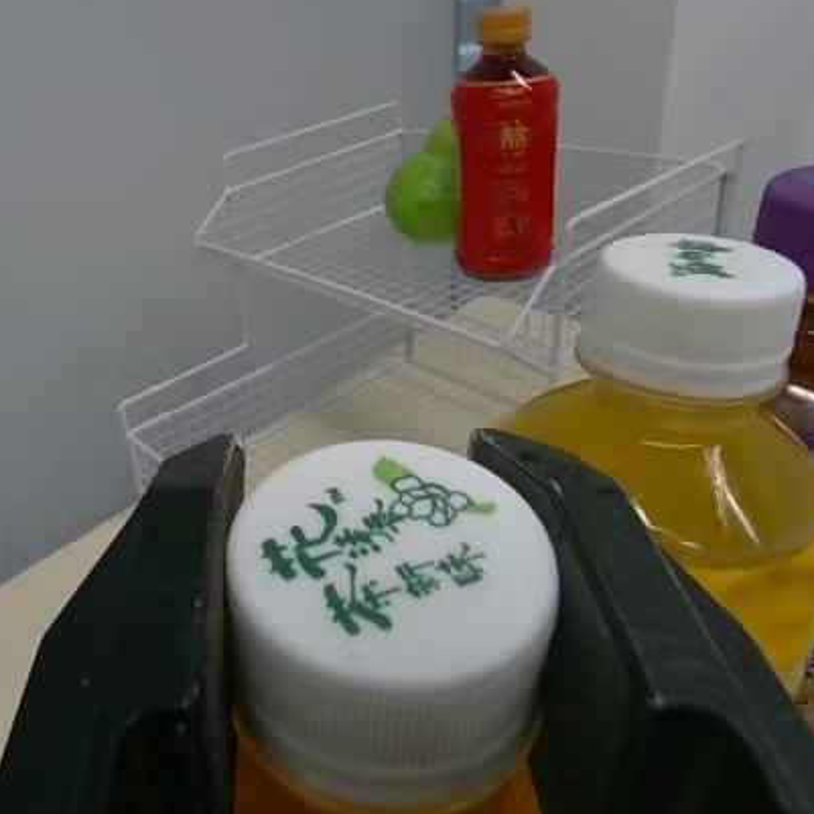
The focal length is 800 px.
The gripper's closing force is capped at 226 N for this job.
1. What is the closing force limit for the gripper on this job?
The closing force is capped at 226 N.
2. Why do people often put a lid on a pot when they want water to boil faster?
The lid traps heat and steam, so less energy escapes and the water heats up more quickly.
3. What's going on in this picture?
Two dark gripper fingers sit on either side of a white bottle cap with green writing, with other drinks close by and a white wire rack behind holding a red-labelled bottle and a green object.
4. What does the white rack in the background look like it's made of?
White-coated metal wire
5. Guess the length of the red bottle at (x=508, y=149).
128 millimetres
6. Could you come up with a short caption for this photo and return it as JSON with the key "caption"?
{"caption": "A gripper around a white-capped bottle near a wire rack"}
